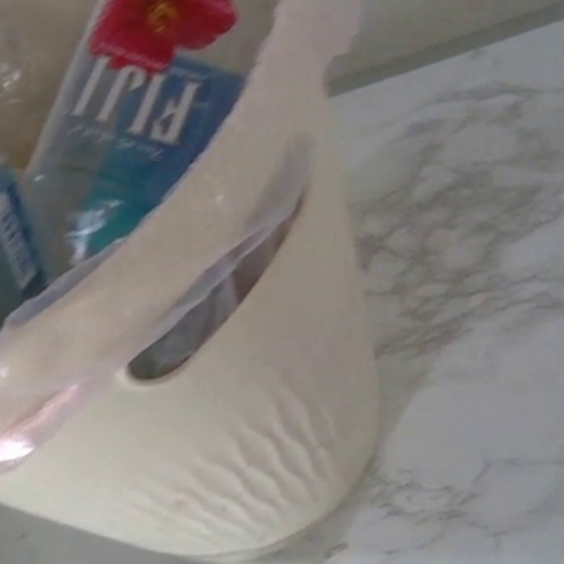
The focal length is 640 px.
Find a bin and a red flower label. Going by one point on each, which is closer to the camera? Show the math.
Bin: pixel (212, 462), depth ≈ 25.5 cm
Red flower label: pixel (157, 13), depth ≈ 19.4 cm
Compare the depths: 19.4 < 25.5
Answer: red flower label
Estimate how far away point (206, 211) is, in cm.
15.5
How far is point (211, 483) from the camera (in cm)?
27.1
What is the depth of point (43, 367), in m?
0.154
